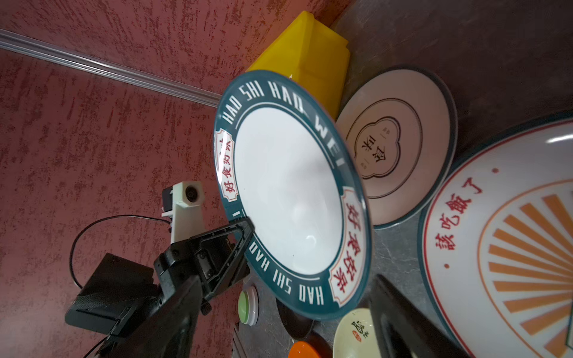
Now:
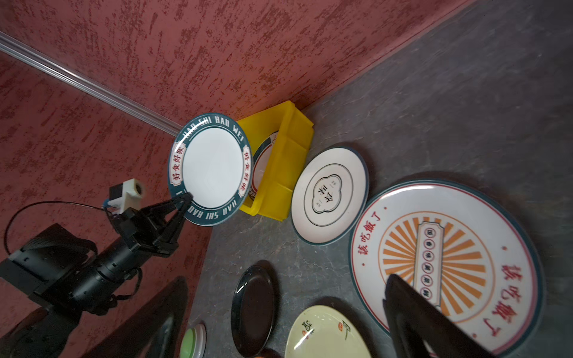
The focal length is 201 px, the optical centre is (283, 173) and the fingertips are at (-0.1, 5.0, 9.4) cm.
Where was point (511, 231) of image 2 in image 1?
out of view
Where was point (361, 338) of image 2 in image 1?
out of view
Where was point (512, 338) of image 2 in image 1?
out of view
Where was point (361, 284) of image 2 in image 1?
[441, 293]
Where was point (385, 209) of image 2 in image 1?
[495, 173]
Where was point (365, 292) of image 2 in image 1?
[449, 307]
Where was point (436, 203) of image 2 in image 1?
out of view
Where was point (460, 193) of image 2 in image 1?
out of view
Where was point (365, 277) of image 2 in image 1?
[450, 286]
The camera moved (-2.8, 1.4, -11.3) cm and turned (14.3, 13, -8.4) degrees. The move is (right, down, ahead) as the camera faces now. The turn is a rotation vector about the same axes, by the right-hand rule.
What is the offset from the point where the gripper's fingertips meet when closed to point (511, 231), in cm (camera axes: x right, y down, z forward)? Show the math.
In image 1: out of view, so can't triangulate
Depth ≈ 18.8 cm
Right of the camera ≈ 21.4 cm
Down from the camera ≈ 5.1 cm
Offset = (right, down, depth) - fingertips = (21.4, 5.1, 18.8) - (-0.1, 5.0, 9.4) = (21.5, 0.1, 9.4) cm
Would closing now pinch that exact spot? no
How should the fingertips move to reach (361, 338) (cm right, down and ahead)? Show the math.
In image 1: out of view, so can't triangulate
Depth ≈ 24.6 cm
Right of the camera ≈ 9.7 cm
Down from the camera ≈ 18.9 cm
Offset = (right, down, depth) - fingertips = (9.7, 18.9, 24.6) - (-0.1, 5.0, 9.4) = (9.8, 13.9, 15.2) cm
Would closing now pinch that exact spot? no
